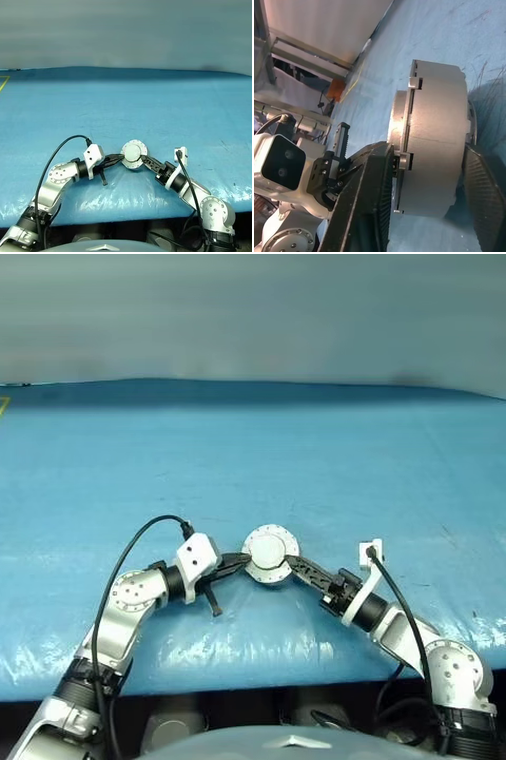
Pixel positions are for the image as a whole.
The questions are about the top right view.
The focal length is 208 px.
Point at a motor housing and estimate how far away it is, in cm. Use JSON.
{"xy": [439, 158], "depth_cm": 9.2}
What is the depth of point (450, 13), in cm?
25.1
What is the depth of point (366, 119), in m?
0.50
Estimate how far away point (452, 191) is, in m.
0.10
